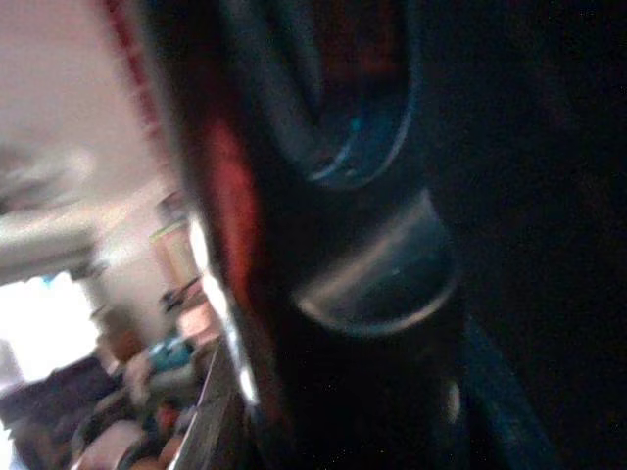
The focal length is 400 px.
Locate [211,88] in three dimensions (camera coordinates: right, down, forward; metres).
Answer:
(-0.016, -0.022, 0.061)

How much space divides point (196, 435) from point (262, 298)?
2.2 centimetres

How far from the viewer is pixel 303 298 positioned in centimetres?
6.3

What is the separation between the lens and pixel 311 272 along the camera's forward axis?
0.065 metres

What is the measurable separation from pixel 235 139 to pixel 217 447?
0.149ft

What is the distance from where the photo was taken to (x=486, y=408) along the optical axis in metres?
0.060

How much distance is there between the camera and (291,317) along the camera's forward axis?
2.47 inches

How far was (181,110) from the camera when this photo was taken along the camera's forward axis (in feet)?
0.199

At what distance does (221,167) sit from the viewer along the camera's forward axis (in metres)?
0.062

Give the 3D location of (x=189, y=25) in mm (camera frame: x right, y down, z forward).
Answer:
(-19, -31, 59)

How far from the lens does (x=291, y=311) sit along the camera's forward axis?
63mm

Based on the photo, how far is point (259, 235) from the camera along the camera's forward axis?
0.063m

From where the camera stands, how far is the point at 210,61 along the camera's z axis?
0.061m

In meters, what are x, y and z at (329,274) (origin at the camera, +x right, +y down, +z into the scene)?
(0.002, 0.007, 0.066)
